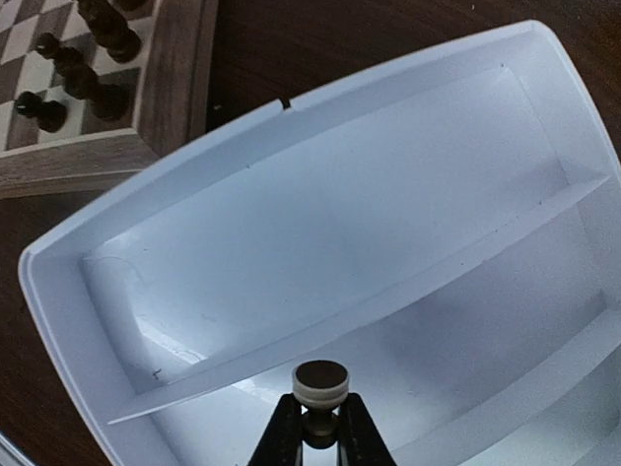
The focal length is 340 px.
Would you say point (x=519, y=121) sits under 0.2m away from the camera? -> Yes
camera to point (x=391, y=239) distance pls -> 0.146m
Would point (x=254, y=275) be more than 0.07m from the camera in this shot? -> Yes
